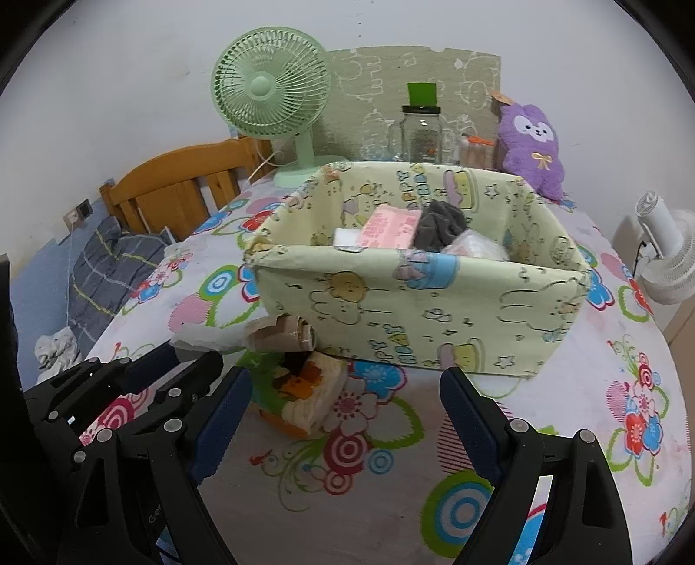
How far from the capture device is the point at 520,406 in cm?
14.8

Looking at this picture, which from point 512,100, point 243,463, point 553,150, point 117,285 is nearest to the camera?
point 243,463

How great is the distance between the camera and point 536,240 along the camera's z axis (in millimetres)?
159

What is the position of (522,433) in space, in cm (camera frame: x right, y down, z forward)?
(5.5, 4.2, 6.2)

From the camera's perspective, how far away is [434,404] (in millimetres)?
163

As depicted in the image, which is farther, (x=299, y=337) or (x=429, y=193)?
(x=429, y=193)

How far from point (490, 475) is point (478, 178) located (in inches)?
9.26

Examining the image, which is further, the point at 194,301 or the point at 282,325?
the point at 194,301

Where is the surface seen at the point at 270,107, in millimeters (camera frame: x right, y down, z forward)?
(-121, -309, 341)

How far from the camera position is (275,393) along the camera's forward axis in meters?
0.155

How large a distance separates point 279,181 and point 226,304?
0.346 meters

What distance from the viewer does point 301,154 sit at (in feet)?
1.620

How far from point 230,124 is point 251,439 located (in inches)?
19.67

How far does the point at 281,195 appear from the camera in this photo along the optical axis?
1.530 feet

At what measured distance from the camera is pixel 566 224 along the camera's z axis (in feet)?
1.025

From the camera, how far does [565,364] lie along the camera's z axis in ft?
0.525

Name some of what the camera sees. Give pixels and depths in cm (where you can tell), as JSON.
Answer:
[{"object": "glass jar", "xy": [421, 135]}, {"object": "grey cloth", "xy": [439, 224], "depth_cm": 20.3}, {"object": "purple plush", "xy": [532, 144], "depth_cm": 34.8}, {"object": "folded bear-print towel", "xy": [300, 391], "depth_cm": 15.6}, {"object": "green desk fan", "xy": [269, 91], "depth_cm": 31.8}, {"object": "pink pack", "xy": [391, 230], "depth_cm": 20.0}]
